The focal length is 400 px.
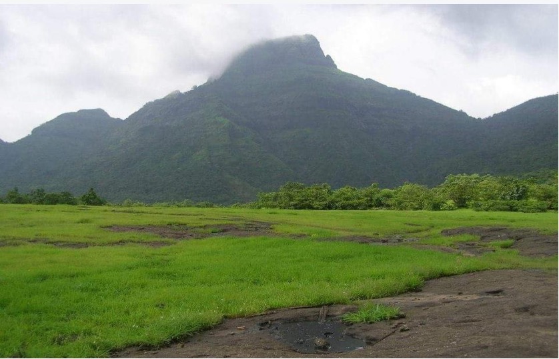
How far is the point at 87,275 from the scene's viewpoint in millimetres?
13242

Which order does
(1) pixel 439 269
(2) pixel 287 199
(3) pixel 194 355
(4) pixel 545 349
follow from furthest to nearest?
(2) pixel 287 199
(1) pixel 439 269
(3) pixel 194 355
(4) pixel 545 349

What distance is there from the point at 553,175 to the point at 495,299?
62701 millimetres

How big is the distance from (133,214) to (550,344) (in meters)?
36.3

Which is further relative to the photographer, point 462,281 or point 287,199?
point 287,199

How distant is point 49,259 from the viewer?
51.5 ft

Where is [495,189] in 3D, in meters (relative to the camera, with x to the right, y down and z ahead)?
(27.83, 1.33, 51.62)

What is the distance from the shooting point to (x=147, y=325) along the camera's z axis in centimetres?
882

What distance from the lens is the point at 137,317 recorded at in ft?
30.4

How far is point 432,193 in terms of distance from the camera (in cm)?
5912

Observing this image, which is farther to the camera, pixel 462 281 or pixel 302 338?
pixel 462 281

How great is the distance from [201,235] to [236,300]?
15.1 meters

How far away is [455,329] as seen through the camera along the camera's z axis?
23.0 ft

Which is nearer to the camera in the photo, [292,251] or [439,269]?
[439,269]

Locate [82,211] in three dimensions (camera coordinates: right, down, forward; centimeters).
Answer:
(-1912, 307, 3881)

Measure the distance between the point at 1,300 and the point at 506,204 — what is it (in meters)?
47.0

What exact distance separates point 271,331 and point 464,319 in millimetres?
3907

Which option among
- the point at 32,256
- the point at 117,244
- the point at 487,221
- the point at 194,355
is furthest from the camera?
the point at 487,221

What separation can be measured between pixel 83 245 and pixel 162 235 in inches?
205

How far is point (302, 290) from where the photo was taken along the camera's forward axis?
11.2 m

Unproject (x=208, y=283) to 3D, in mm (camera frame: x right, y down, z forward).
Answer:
(-2240, 3270, 12617)

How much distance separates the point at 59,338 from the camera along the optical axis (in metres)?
8.14

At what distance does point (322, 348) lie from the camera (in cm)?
760
